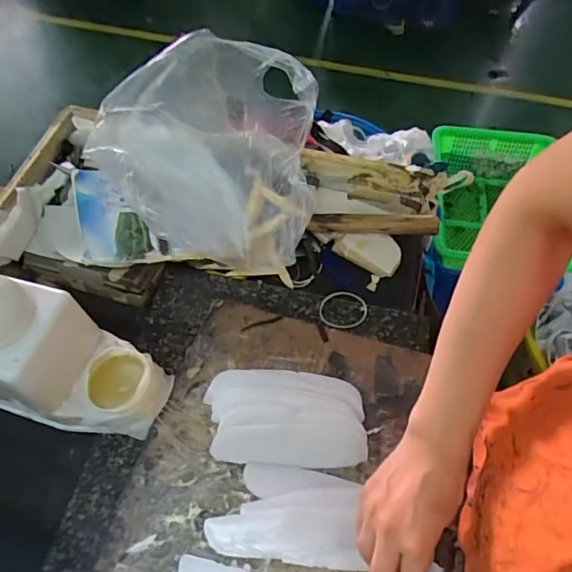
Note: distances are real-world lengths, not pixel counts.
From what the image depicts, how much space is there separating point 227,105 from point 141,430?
0.41 meters

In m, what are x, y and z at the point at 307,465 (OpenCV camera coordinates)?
(0.022, 0.184, 0.506)

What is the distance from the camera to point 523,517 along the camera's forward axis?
35.4 centimetres

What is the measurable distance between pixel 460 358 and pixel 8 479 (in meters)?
0.49

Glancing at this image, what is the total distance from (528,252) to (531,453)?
0.15 metres

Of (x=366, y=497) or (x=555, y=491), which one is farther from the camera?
(x=366, y=497)

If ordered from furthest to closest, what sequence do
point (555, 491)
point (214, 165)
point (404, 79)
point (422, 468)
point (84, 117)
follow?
point (404, 79) > point (84, 117) > point (214, 165) > point (422, 468) > point (555, 491)

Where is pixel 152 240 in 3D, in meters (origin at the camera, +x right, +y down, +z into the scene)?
(-0.163, -0.055, 0.602)

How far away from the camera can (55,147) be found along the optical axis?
68.0 centimetres

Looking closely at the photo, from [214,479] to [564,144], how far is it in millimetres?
426

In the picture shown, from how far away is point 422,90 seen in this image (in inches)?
79.75

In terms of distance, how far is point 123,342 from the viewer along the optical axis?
0.54 metres

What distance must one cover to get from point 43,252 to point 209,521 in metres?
0.37

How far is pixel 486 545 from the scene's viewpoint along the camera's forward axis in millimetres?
385

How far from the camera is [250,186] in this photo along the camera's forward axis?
0.65 metres

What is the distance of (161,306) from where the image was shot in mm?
615

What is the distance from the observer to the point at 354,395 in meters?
0.54

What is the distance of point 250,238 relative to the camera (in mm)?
651

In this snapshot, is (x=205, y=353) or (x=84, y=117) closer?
(x=205, y=353)

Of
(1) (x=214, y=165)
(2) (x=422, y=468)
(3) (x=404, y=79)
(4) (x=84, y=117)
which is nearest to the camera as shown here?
(2) (x=422, y=468)

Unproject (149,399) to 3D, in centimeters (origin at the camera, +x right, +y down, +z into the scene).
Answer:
(-13.9, 11.5, 50.3)

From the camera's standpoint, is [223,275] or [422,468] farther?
[223,275]

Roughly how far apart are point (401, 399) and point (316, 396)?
9.9 cm
